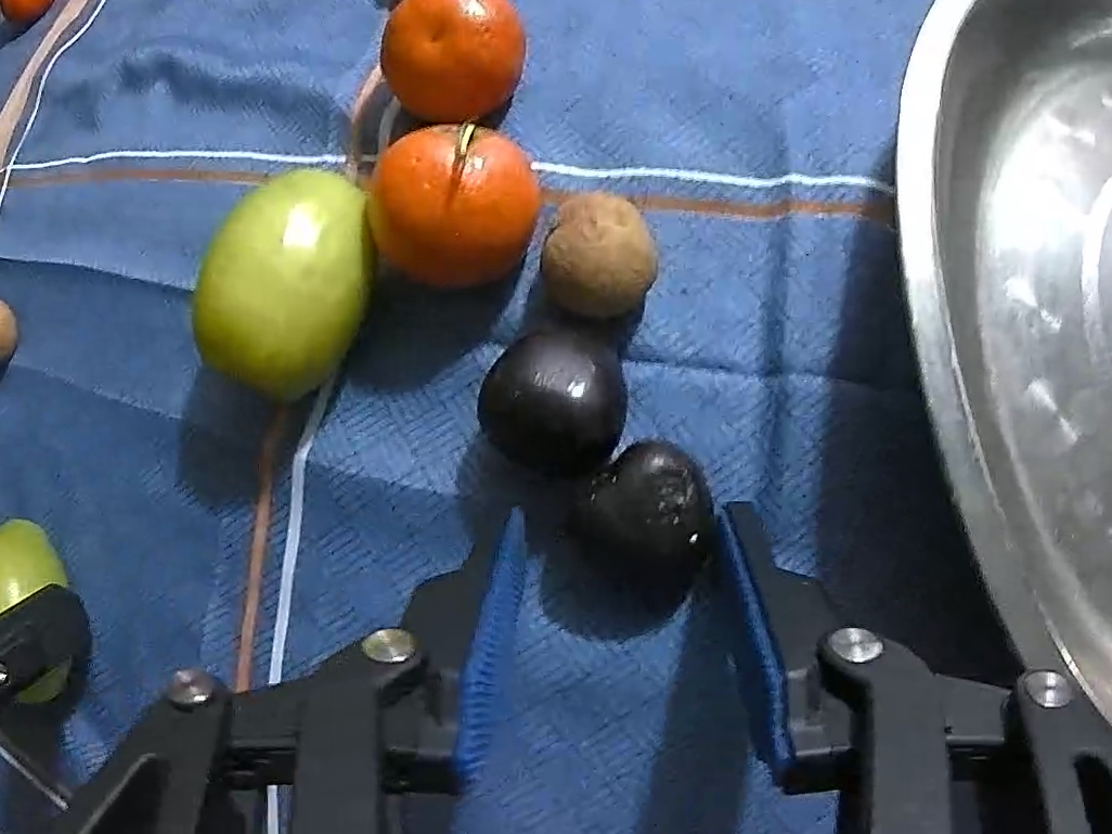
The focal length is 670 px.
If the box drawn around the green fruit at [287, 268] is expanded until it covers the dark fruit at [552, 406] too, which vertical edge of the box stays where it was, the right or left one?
Left.

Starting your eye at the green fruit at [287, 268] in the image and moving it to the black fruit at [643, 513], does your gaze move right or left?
Right.

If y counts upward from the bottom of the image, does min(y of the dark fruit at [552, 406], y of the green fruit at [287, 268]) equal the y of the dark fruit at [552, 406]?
Yes.

